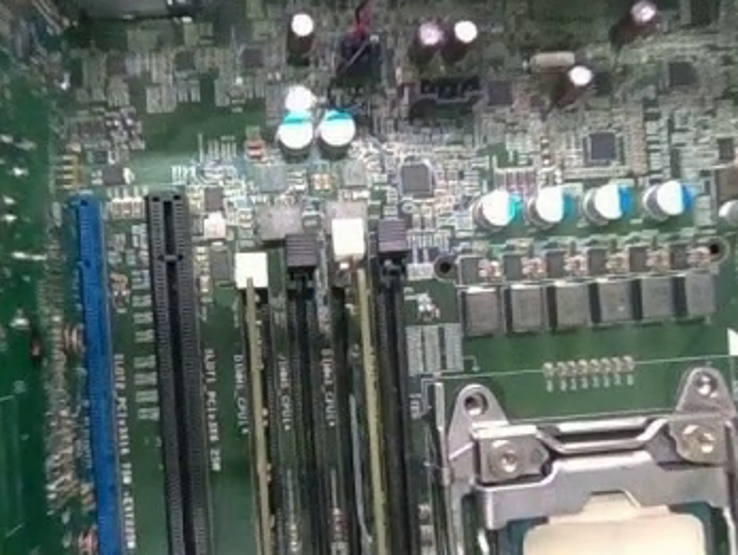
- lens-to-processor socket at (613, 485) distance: 20 cm
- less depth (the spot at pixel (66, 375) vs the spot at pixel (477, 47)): the spot at pixel (66, 375)
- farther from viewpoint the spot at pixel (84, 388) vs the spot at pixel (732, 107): the spot at pixel (732, 107)
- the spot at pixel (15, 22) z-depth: 14 cm
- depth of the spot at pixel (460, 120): 20 cm
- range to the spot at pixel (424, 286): 20 cm
